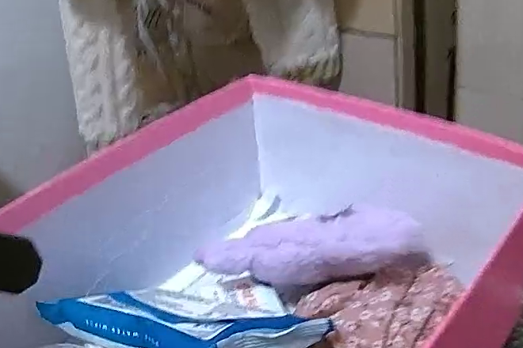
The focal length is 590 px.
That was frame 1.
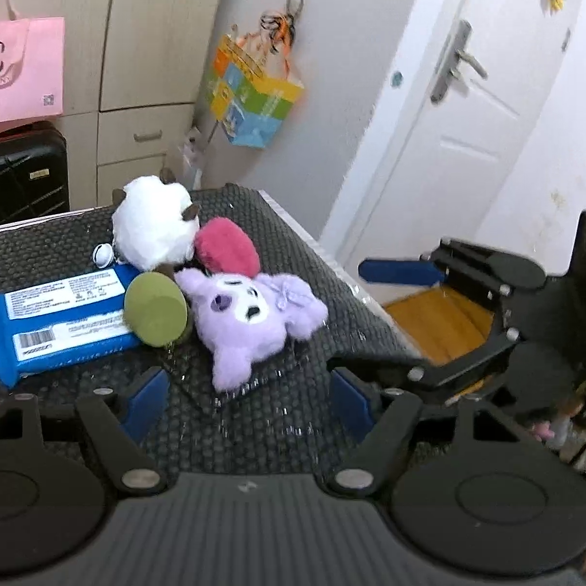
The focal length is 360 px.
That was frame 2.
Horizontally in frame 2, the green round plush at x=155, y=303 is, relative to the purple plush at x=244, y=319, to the left.
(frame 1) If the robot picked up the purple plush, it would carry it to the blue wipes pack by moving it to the left in the frame.
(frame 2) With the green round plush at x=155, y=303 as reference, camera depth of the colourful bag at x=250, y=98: farther.
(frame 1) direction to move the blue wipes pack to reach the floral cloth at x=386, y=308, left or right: right
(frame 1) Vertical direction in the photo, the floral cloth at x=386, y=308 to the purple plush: up.
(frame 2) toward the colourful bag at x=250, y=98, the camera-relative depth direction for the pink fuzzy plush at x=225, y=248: farther
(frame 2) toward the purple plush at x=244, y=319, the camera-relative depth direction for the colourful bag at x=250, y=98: closer
